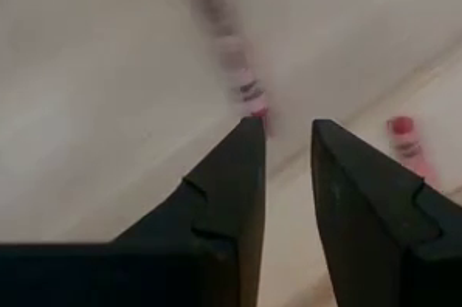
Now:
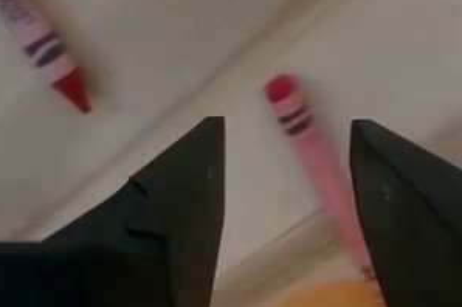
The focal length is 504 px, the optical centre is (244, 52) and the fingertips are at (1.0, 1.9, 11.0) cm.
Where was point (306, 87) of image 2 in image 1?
[417, 126]
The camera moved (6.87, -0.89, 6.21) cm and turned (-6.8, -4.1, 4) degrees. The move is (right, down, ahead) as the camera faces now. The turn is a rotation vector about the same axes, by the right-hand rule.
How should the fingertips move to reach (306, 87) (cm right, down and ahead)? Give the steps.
Match in image 1: (417, 126)
Lens distortion: small
Corrected for the turn = (417, 126) rotated by (6.8, 4.1, -4) degrees = (459, 53)
Shift in x = 459 − 306 = 153 px
Pixels from centre = 459 − 244 = 215 px
Depth = (focal length × move right − pixels from centre × move ahead) ÷ shift = (504 × 6.87 − 215 × 6.21) ÷ 153 = (3462.48 − 1335.15) ÷ 153 = 2127.33 ÷ 153 = 13.9 cm
Right of the camera = (x − centre x) × depth ÷ focal length = (306 − 244) × 13.9 ÷ 504 = 1.7 cm
Down from the camera = (y − centre y) × depth ÷ focal length = (87 − 52) × 13.9 ÷ 504 = 1.0 cm
From the fingertips = (right, down, depth) − fingertips = (1.7, 1.0, 13.9) − (1.0, 1.9, 11.0) = (0.7, -0.9, 2.9) cm
Between the fingers? no
